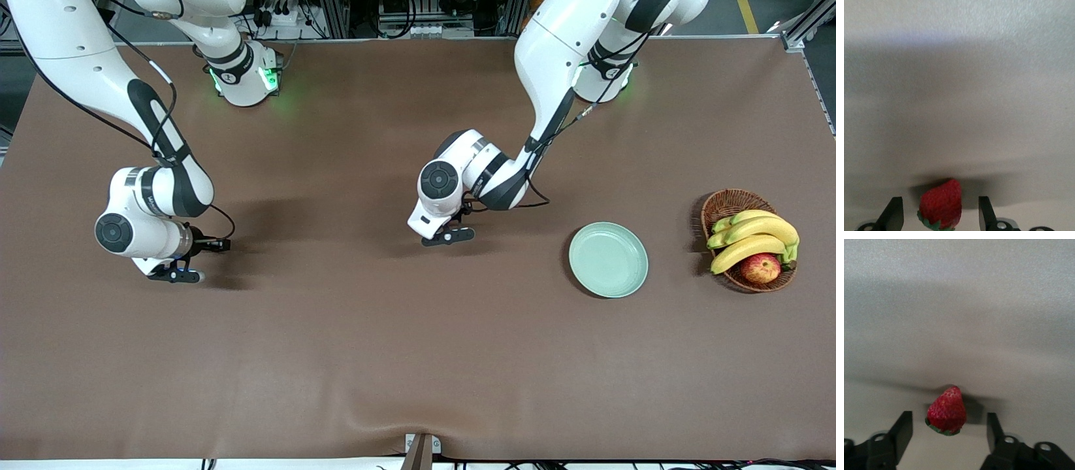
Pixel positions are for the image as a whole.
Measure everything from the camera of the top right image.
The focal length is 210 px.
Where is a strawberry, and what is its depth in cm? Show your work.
Pixel: (940, 213)
Endpoints: (920, 200), (961, 209)
Apparent size = √((961 - 920)² + (209 - 200)²) = 42 px
True size ≈ 3.1 cm
Distance from the camera = focal length · true size / apparent size = 210 · 3.1 / 42 = 15.5 cm
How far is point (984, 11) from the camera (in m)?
0.115
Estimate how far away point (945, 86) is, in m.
0.132
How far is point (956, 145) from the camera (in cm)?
14.8
